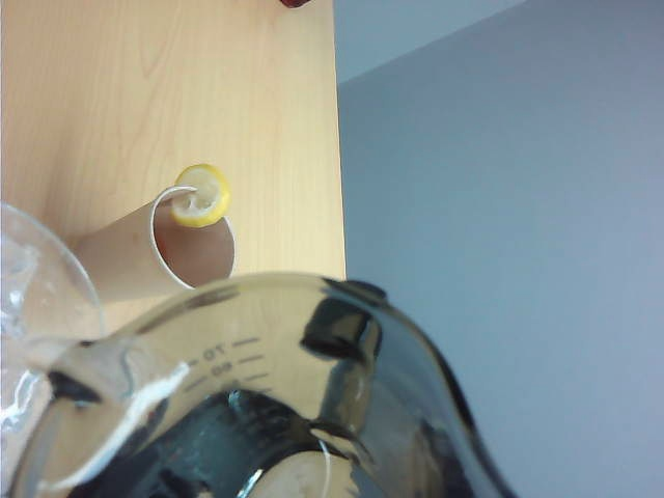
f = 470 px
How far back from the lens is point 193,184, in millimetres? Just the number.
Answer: 325
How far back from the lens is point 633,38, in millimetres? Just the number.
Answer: 1584
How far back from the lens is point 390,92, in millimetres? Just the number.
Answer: 2208
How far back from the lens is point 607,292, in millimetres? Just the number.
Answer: 1367
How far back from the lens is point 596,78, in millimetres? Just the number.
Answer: 1622
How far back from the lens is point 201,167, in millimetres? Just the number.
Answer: 329
